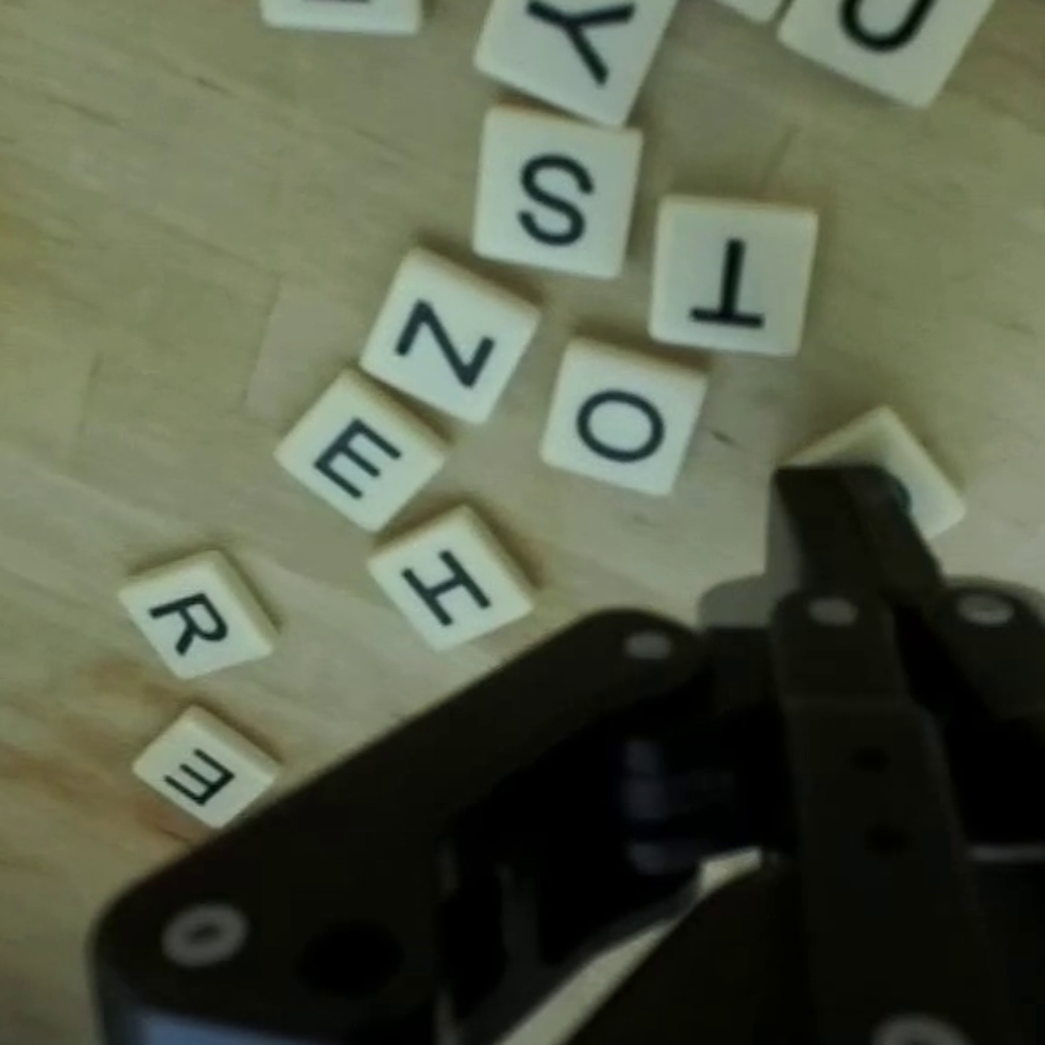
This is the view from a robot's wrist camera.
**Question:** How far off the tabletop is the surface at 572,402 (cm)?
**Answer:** 0.0

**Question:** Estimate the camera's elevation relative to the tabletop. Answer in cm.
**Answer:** 15.0

